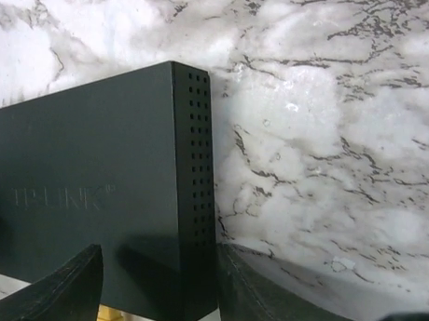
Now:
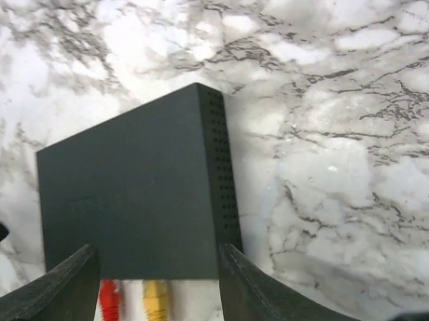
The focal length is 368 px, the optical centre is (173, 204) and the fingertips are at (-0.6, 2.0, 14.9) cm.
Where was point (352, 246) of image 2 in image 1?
[315, 206]
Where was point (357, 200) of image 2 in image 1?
[322, 147]
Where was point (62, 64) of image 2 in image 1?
out of view
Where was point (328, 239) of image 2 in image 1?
[286, 198]
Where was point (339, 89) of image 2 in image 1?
[302, 0]
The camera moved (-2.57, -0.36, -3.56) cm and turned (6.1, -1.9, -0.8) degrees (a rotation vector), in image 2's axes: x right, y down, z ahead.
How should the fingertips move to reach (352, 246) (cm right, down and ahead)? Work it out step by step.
Match in image 1: (315, 206)
Lens distortion: small, but the shift is too small to rely on once the turn is undone
Depth by eye ≈ 16.1 cm
Right of the camera ≈ 8.0 cm
Down from the camera ≈ 1.8 cm
Offset = (right, down, depth) - fingertips = (8.0, 1.8, 16.1) - (-0.6, 2.0, 14.9) = (8.6, -0.2, 1.2) cm
Between the fingers? no
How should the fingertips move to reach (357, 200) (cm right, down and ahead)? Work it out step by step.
Match in image 1: (322, 147)
Lens distortion: small
Corrected for the turn = (322, 147) rotated by (-6.1, 1.9, 0.8) degrees = (335, 188)
Disparity in x = 335 - 357 = -22 px
Pixels from centre = 335 - 173 = 162 px
Depth = (focal length * move right - pixels from centre * move ahead) / disparity = (368 * (-2.57) - 162 * (-3.56)) / (-22) = (-945.76 - (-576.72)) / (-22) = -369.04 / (-22) = 16.8 cm
Right of the camera = (x - centre x) * depth / focal length = (357 - 173) * 16.8 / 368 = 8.4 cm
Down from the camera = (y - centre y) * depth / focal length = (200 - 204) * 16.8 / 368 = -0.2 cm
Offset = (right, down, depth) - fingertips = (8.4, -0.2, 16.8) - (-0.6, 2.0, 14.9) = (9.0, -2.2, 1.9) cm
Between the fingers? no
